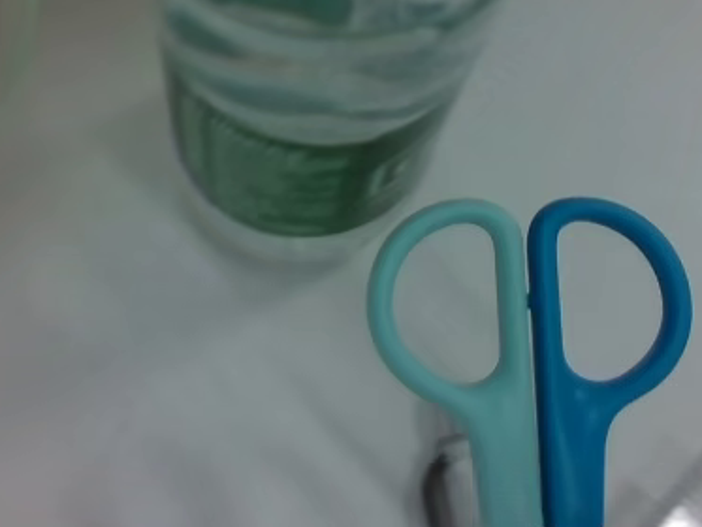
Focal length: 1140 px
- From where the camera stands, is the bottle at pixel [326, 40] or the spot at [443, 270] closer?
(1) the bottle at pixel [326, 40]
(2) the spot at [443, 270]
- 1
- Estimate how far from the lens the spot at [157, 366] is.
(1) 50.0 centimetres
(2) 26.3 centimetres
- 2
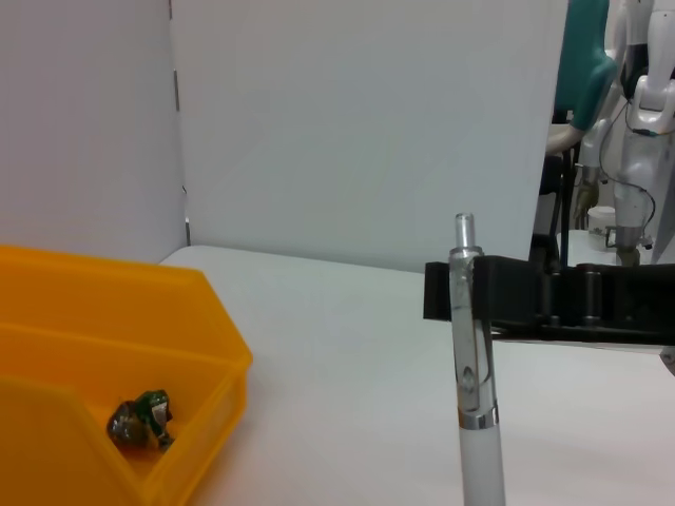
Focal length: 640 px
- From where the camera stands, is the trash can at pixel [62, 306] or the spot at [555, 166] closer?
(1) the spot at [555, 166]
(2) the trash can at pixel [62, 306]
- 2
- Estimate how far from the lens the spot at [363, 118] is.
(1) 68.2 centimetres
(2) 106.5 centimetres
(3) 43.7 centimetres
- 1
